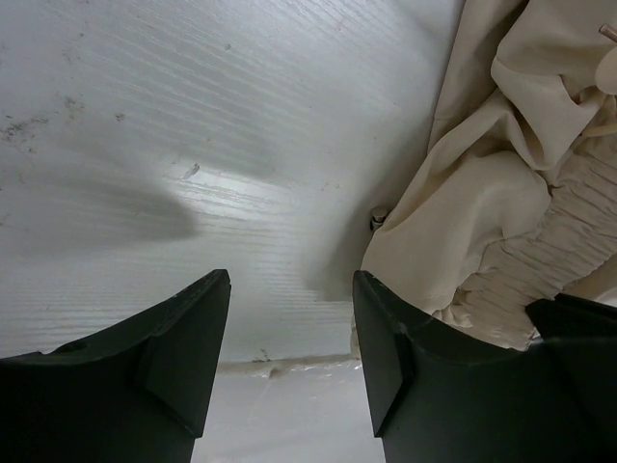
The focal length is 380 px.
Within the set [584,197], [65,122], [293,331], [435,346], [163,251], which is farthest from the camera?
[293,331]

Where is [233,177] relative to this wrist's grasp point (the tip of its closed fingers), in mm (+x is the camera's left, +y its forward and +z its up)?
(26, 4, 40)

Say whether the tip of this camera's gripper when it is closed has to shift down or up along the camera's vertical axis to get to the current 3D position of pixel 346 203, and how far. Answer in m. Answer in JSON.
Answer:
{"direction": "up", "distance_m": 0.033}

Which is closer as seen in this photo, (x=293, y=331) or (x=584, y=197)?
(x=584, y=197)

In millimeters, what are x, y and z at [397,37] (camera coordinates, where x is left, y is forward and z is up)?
(-35, 153, 82)

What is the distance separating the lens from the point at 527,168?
0.174 m

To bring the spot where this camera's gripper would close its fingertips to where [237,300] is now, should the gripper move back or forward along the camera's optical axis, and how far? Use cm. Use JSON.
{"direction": "forward", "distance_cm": 4.4}

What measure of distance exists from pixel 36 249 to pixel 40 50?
0.066 m

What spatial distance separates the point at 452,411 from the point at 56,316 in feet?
0.503

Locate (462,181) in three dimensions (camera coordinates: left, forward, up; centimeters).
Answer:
(-7.2, 17.9, 2.6)

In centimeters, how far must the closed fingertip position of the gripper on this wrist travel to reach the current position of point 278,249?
4.1

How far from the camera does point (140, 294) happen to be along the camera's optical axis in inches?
6.39

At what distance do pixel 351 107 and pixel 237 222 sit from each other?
0.230ft

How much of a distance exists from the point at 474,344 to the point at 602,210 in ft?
0.488

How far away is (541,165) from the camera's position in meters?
0.168

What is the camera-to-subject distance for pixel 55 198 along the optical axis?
0.125 meters

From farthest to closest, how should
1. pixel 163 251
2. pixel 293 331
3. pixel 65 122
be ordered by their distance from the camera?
pixel 293 331 > pixel 163 251 > pixel 65 122

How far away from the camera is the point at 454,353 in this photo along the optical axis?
0.068 m

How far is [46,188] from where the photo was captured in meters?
0.122

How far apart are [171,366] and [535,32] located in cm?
17.5

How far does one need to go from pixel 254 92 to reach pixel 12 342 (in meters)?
0.135

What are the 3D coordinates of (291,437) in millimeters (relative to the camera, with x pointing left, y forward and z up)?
(16, 313, -167)

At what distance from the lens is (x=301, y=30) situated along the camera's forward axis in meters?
0.133

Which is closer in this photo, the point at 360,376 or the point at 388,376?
the point at 388,376

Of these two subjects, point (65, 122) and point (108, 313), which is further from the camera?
point (108, 313)

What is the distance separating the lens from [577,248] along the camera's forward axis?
18.2 cm

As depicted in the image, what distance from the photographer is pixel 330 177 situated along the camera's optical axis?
0.584ft
